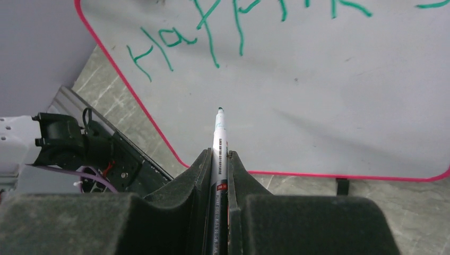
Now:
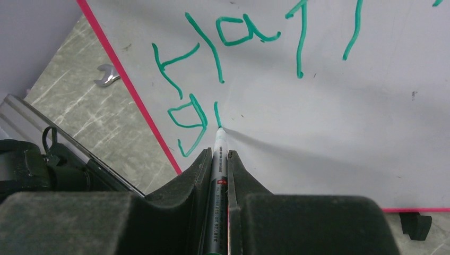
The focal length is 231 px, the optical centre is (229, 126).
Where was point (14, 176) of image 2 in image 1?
[60, 136]
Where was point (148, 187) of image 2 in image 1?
[154, 152]
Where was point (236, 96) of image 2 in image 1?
[183, 80]
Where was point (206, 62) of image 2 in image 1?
[159, 57]
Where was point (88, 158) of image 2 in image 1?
[113, 132]
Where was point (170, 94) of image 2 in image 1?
[144, 79]
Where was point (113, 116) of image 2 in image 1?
[131, 99]
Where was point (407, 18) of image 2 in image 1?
[268, 24]
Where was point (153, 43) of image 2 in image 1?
[127, 45]
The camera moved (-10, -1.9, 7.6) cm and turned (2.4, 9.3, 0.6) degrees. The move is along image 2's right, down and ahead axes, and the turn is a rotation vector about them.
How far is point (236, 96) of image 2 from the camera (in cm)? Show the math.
In image 1: (183, 80)
Lens distortion: small
Without the rotation = (183, 80) rotated by (-2.4, -9.3, -0.6) degrees = (142, 89)
Shift in x = 142 - 236 = -94 px
Pixels from centre = 142 - 229 = -87 px
Depth = (focal length × move right - pixels from centre × move ahead) / shift = (231 × (-10) - (-87) × 7.6) / (-94) = (-2310 - (-661.2)) / (-94) = -1648.8 / (-94) = 17.5 cm
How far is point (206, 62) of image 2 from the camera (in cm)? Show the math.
In image 1: (159, 57)
Lens distortion: small
Without the rotation = (159, 57) rotated by (-2.4, -9.3, -0.6) degrees = (116, 64)
Shift in x = 116 - 206 = -90 px
Pixels from centre = 116 - 229 = -113 px
Depth = (focal length × move right - pixels from centre × move ahead) / shift = (231 × (-10) - (-113) × 7.6) / (-90) = (-2310 - (-858.8)) / (-90) = -1451.2 / (-90) = 16.1 cm
